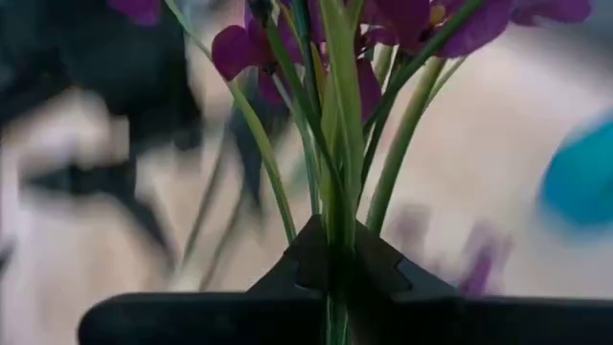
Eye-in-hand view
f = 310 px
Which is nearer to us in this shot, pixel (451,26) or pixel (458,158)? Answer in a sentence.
Pixel (451,26) is nearer.

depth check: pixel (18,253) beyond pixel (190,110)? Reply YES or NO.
YES

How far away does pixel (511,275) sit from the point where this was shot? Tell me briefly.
Approximately 264 mm.

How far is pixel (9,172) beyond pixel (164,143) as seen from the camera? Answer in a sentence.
My estimate is 253 mm.

